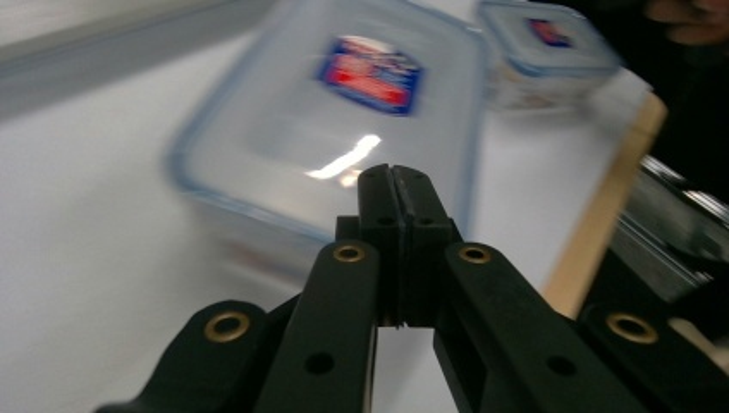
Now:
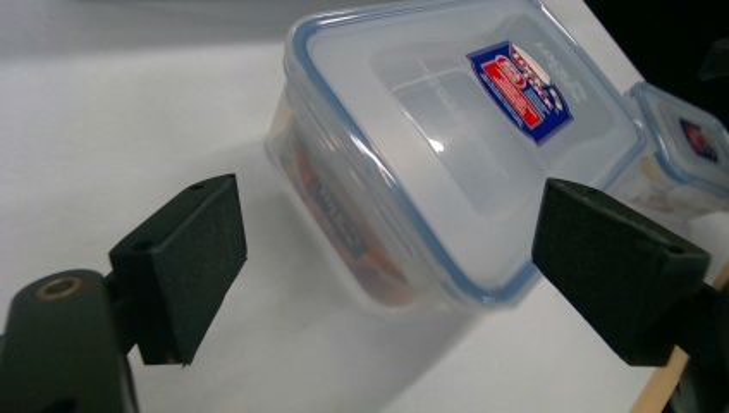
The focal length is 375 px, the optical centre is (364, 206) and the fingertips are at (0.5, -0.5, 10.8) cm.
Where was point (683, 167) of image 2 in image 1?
[535, 62]
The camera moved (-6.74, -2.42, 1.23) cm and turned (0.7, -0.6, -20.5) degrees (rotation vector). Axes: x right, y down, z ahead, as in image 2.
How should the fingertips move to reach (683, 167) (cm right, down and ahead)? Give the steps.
Same point in image 1: (535, 62)
Lens distortion: small
Without the rotation = (535, 62) rotated by (-0.7, 0.6, 20.5) degrees = (578, 136)
Shift in x = 578 - 683 = -105 px
Pixels from centre = 578 - 364 = 214 px
Depth = (focal length * move right - pixels from centre * move ahead) / shift = (375 * (-6.74) - 214 * 1.23) / (-105) = (-2527.5 - 263.22) / (-105) = -2790.72 / (-105) = 26.6 cm
Right of the camera ≈ 22.9 cm
Down from the camera ≈ -2.8 cm
Offset = (right, down, depth) - fingertips = (22.9, -2.8, 26.6) - (0.5, -0.5, 10.8) = (22.4, -2.3, 15.8) cm
Is that point where the fingertips would close? no
